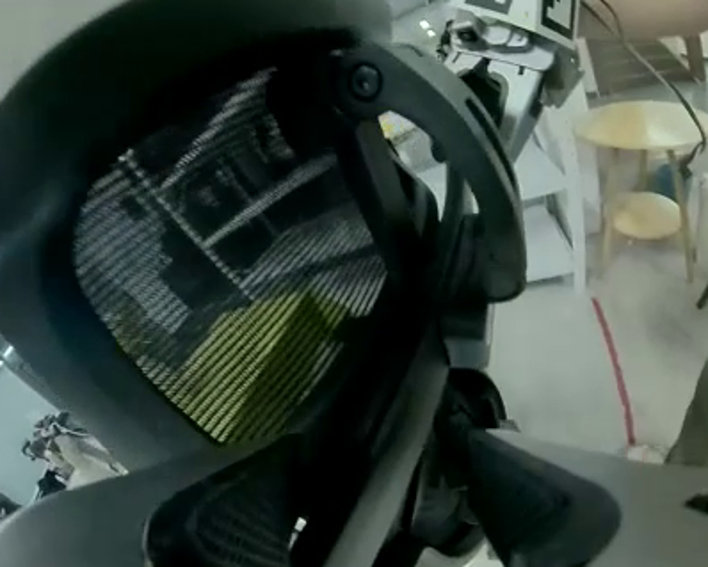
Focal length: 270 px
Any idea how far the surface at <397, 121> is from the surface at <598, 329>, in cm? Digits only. 122.6
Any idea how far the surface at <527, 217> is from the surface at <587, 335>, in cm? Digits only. 79.8
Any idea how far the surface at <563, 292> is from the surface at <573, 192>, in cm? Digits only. 53.5
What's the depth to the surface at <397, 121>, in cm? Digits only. 92.7
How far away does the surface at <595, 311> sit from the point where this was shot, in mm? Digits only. 964
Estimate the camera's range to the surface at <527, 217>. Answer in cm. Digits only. 141.5
